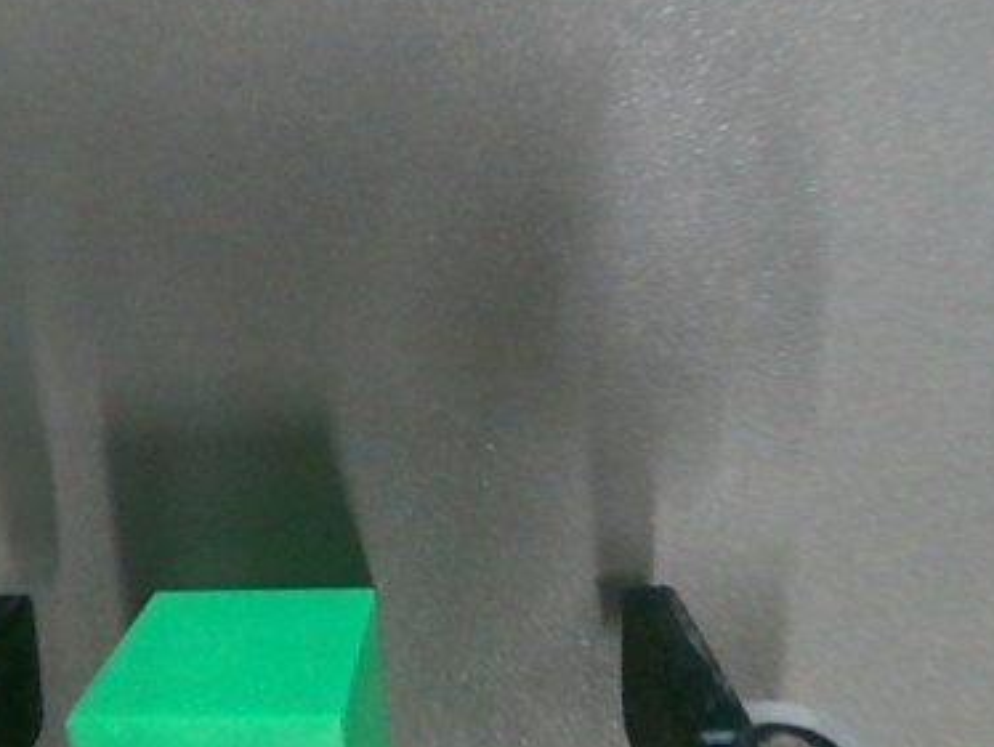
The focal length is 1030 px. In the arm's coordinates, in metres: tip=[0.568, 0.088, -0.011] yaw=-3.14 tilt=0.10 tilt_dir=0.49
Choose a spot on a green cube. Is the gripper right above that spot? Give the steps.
Green cube: pixel (229, 737)
Spot straight below the gripper: (334, 661)
Offset right in the image ≈ -0.006 m
Offset up in the image ≈ 0.011 m, ignoring height (the point only appears below the landing spot because of the viewpoint)
Image right, in the arm's axes = (cos(yaw), sin(yaw)) = (cos(-3.14), sin(-3.14)) = (-1.000, -0.002)
Image up, in the arm's axes = (-sin(yaw), cos(yaw)) = (0.002, -1.000)
Move = offset right · image right + offset up · image up = -0.006 · (-1.000, -0.002) + 0.011 · (0.002, -1.000) = (0.006, -0.011) m
New position = tip + move = (0.568, 0.088) + (0.006, -0.011) = (0.574, 0.077) m
Distance to move = √(0.006² + (-0.011)²) = 0.013 m
Lined up (within 0.02 m)? 0.013 < 0.02, so yes
